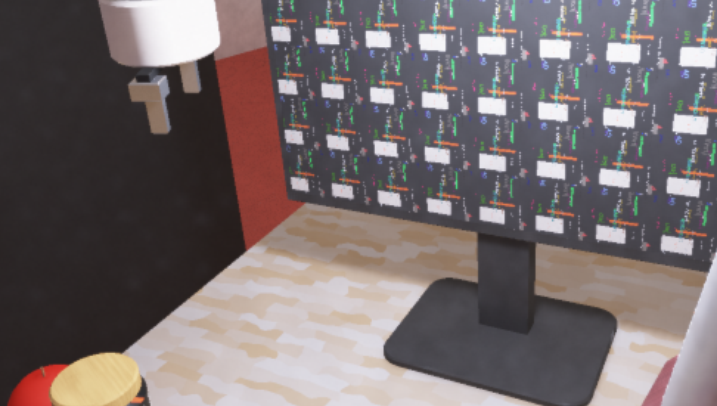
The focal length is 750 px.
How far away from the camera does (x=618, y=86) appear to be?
63.3 centimetres

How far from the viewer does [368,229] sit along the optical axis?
106.4cm

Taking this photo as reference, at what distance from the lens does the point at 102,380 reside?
60.0 cm

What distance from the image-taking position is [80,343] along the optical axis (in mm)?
1242

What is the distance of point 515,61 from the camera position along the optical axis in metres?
0.667

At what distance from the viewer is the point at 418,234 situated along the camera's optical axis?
3.415 ft

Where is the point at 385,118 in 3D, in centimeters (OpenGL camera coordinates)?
(2.8, 8.6, -75.9)

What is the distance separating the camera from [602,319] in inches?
32.12

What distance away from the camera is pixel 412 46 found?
27.94 inches

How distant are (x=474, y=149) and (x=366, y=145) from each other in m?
0.120

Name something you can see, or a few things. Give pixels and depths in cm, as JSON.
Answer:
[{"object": "monitor", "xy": [534, 92], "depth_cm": 67.1}]

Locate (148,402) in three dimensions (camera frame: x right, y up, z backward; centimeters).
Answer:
(-17.1, -16.2, -61.7)
